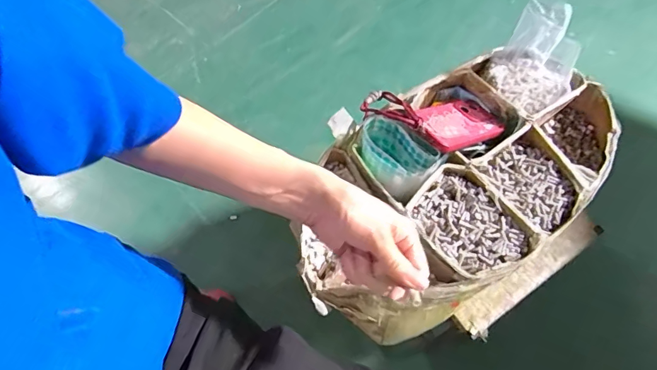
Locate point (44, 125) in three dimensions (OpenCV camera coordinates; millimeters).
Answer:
(-145, -30, 222)

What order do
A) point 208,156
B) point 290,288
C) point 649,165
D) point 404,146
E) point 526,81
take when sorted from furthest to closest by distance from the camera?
point 649,165 → point 290,288 → point 526,81 → point 404,146 → point 208,156

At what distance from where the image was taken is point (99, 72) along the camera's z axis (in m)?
0.245

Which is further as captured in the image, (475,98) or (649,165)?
(649,165)

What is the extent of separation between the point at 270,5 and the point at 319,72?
285 millimetres

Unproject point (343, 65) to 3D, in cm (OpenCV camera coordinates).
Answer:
(4.4, -35.5, 129.5)

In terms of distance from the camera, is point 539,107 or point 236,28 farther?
point 236,28

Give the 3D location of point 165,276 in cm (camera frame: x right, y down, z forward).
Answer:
(-15.8, 8.9, 42.1)

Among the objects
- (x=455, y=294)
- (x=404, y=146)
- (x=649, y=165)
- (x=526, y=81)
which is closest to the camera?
(x=455, y=294)

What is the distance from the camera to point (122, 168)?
41.36 inches

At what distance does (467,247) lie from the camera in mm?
587

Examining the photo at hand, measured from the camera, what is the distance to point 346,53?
1.291m

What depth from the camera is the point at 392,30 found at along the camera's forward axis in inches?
55.98

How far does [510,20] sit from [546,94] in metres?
0.818

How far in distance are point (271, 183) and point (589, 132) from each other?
605 mm

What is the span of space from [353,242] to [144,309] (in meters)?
0.184

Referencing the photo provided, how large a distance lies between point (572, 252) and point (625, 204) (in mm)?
889

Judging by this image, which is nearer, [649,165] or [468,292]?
[468,292]

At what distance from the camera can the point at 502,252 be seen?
1.923 feet

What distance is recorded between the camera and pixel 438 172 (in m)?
0.624

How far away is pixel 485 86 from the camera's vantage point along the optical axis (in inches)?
26.47

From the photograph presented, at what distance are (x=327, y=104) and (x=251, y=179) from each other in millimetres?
991

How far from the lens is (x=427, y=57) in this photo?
1.348 metres
